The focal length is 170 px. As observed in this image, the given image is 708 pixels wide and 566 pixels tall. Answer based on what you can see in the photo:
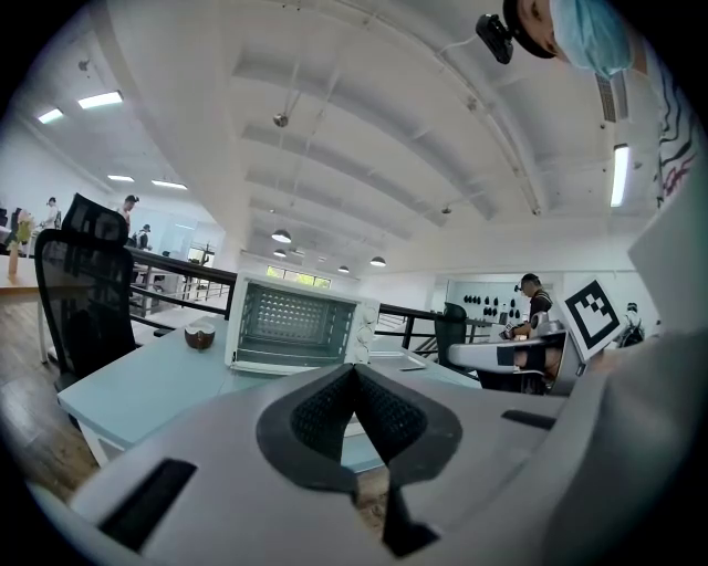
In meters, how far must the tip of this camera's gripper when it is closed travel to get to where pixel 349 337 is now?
0.416

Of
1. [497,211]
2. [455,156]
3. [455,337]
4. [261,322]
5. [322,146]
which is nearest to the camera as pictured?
[261,322]

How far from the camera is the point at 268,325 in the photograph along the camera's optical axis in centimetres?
61.3

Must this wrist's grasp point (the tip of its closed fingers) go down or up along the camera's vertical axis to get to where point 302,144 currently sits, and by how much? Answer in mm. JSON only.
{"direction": "up", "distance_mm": 2725}

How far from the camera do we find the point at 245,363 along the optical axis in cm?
36.9

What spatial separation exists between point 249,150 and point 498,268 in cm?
607.8

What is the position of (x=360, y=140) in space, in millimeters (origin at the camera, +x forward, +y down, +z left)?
(2415, -2521, -141)

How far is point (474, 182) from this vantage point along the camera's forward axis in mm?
2590

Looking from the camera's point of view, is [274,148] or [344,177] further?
[344,177]

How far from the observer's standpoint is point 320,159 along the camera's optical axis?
9.394ft

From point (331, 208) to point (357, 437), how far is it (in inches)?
183.98

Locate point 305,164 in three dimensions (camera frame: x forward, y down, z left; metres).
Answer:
(3.048, -2.551, 0.980)

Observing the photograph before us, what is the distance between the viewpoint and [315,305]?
0.701 meters

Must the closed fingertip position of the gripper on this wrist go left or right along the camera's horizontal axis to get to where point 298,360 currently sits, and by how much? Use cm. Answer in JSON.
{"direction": "left", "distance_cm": 17.2}

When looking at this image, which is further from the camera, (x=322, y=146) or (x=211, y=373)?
(x=322, y=146)

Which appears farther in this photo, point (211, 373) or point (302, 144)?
point (302, 144)

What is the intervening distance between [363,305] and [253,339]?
0.426 m

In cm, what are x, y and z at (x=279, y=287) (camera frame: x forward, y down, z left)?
(41.4, 1.1, 18.8)

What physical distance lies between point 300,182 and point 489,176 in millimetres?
4115

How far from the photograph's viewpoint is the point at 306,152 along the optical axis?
272.7 centimetres

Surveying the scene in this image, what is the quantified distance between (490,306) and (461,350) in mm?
6079

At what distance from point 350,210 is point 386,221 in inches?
45.38

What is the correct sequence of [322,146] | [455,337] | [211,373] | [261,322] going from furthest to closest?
[322,146] > [455,337] > [261,322] > [211,373]

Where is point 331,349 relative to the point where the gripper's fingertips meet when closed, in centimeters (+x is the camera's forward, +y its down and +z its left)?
(49.4, 19.6, 8.6)

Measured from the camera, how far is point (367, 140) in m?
2.395

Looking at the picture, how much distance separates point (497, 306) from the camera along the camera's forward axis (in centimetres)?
424.1

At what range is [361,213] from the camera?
4522mm
